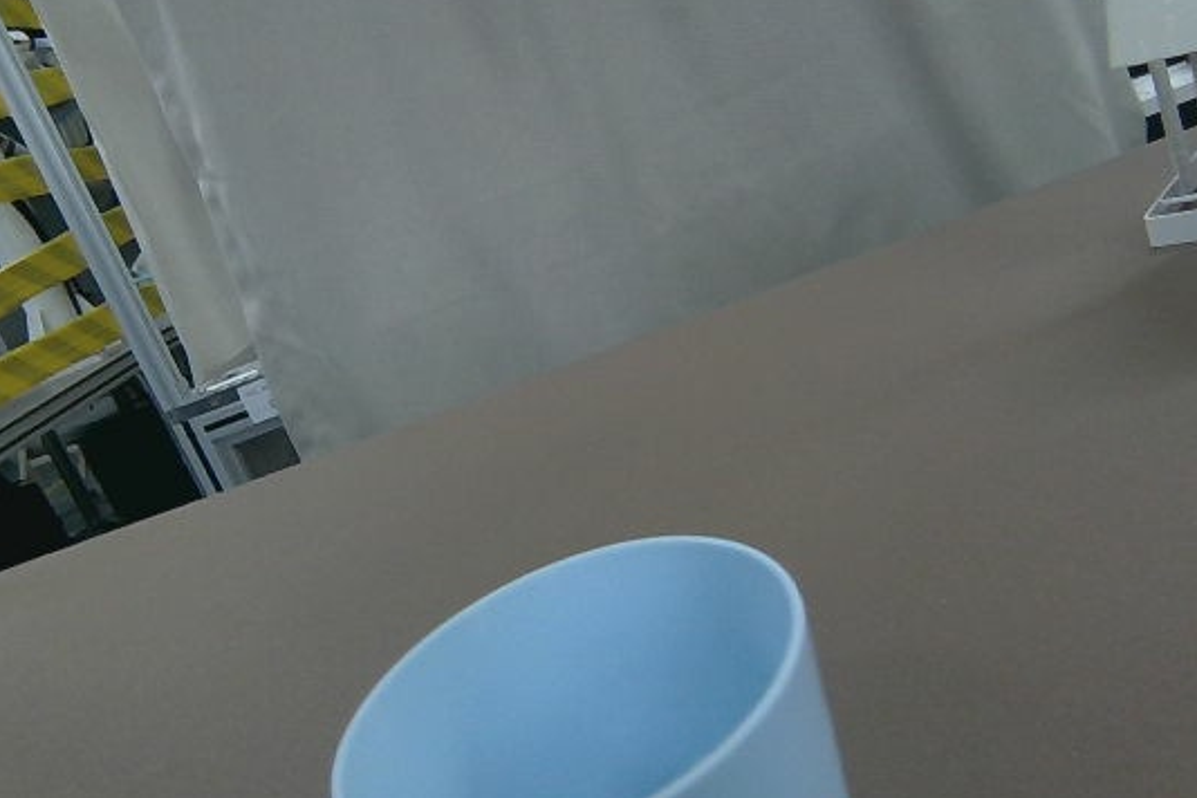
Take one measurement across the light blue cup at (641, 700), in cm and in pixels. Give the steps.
Real span ≈ 7.6 cm
Endpoints: (366, 700), (823, 700)
Apparent span = 823 - 366 = 457 px
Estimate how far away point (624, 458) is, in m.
0.480
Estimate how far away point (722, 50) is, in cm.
115.1
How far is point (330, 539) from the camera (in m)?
0.540
